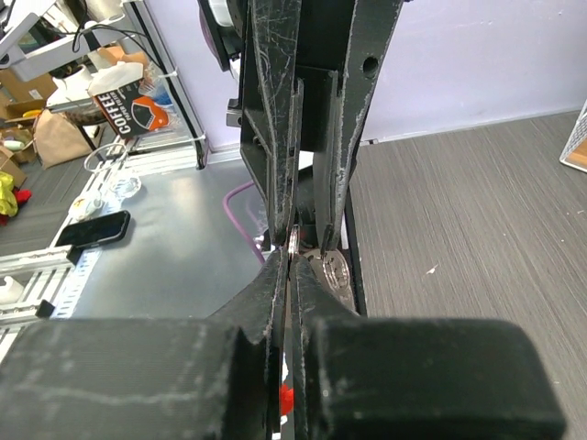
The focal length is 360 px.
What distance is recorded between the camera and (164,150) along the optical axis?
87.4 cm

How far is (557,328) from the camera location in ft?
1.391

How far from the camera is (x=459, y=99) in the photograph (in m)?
0.740

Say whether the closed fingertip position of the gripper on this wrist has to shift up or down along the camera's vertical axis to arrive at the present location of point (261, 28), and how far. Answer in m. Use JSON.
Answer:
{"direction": "up", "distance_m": 0.096}

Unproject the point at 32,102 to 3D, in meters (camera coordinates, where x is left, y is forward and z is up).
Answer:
(1.974, 2.671, 0.884)

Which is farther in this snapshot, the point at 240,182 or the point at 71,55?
the point at 240,182

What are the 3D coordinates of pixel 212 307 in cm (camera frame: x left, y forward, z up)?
(12.5, 54.1, -13.2)

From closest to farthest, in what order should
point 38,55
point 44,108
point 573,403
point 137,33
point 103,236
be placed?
point 573,403 → point 38,55 → point 137,33 → point 103,236 → point 44,108

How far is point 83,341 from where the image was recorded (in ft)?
0.109

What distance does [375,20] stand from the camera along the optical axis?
5.93 inches

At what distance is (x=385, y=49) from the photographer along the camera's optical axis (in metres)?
0.155

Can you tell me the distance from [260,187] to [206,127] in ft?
2.133

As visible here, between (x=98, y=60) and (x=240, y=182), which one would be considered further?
(x=98, y=60)

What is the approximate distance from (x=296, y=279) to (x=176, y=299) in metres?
0.500

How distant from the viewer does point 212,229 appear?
2.142 ft

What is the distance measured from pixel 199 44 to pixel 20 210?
7.525ft

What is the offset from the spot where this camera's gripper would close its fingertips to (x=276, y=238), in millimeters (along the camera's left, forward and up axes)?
(5, 5, 10)

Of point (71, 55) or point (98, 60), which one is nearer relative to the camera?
point (71, 55)

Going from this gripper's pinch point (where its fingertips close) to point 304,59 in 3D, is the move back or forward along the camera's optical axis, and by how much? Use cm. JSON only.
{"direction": "forward", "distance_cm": 2.4}

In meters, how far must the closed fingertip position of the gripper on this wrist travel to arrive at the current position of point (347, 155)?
0.053

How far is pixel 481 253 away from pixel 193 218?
0.493 meters

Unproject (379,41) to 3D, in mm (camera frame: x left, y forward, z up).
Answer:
(-36, 153, 76)

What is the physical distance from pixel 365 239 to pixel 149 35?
1.679 ft

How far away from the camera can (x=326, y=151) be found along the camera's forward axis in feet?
0.550

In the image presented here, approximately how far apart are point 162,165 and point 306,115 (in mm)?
711

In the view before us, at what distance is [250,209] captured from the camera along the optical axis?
66.8cm

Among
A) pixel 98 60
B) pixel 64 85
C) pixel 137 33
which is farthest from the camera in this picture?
pixel 64 85
